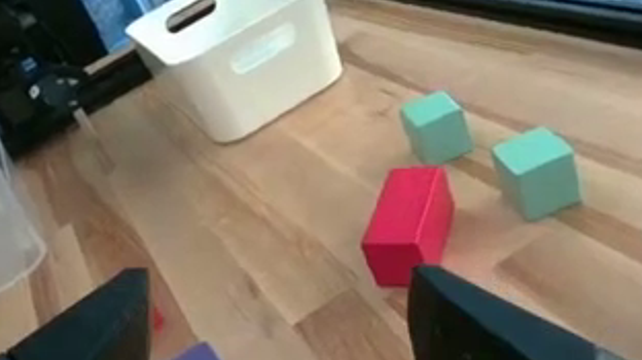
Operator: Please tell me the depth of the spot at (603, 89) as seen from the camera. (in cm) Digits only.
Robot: 42.3
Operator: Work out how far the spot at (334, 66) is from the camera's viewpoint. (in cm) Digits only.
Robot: 55.4
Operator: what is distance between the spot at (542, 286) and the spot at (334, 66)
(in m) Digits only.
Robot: 0.292
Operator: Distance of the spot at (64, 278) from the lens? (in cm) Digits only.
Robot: 45.9
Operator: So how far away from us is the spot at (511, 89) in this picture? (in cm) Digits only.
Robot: 46.0
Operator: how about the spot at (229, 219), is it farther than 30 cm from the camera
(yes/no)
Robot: yes
